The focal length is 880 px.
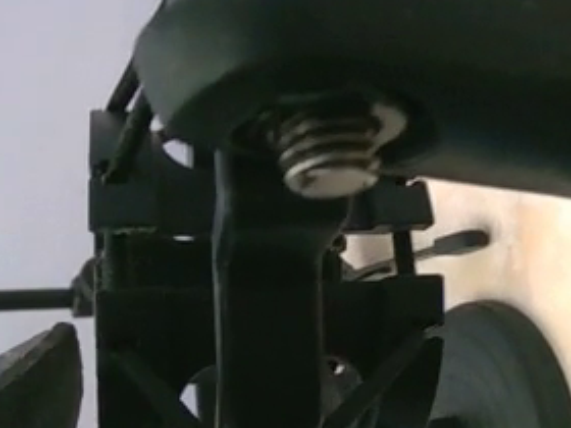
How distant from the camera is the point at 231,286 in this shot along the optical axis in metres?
0.079

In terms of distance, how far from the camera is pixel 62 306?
42.3cm

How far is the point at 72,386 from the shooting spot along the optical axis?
141 mm

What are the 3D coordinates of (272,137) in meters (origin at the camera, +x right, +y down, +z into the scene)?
(-0.001, -0.005, 0.055)

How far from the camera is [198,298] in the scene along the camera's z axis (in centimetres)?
10.6

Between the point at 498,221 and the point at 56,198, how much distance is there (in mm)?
516

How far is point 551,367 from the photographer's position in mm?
324

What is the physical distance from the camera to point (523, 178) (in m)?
0.060

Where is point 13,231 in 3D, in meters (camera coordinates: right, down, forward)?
(-0.232, 0.015, 0.782)

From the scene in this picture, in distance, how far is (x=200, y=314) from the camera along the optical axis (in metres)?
0.106

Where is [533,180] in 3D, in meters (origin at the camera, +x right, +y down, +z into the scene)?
(0.017, -0.002, 0.060)

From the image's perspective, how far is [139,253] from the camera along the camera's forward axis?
4.38 inches

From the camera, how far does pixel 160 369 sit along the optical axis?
4.12 inches
